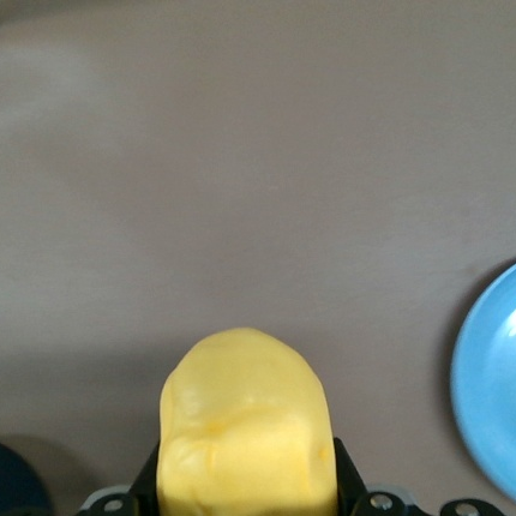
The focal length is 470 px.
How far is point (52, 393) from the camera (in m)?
0.376
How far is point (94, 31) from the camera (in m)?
0.390
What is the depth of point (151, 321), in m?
0.372
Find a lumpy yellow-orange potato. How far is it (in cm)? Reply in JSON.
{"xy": [246, 465], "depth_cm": 12.0}
